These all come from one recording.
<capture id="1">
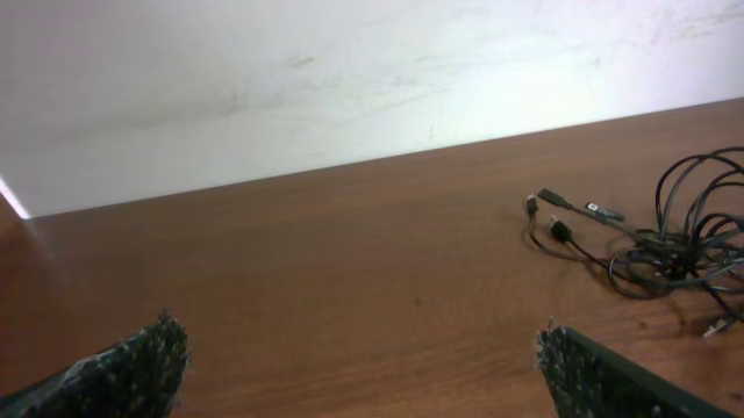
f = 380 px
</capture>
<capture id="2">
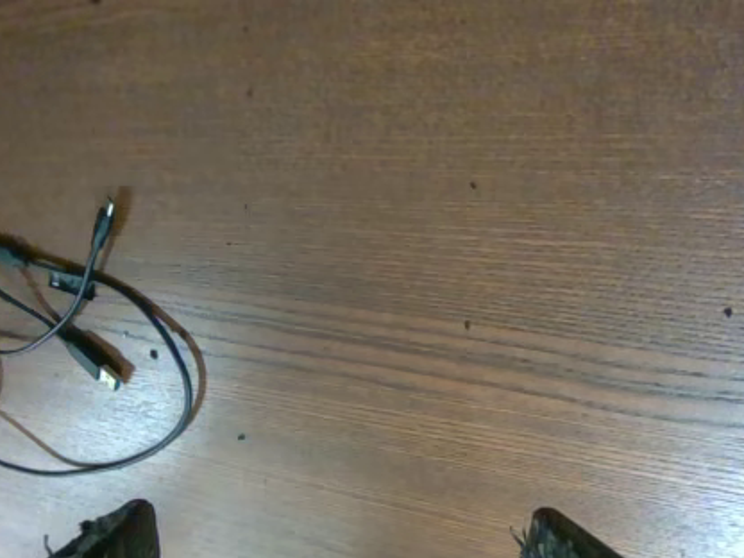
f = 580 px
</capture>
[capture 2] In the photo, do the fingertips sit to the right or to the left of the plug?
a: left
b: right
b
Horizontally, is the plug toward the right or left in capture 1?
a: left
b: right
b
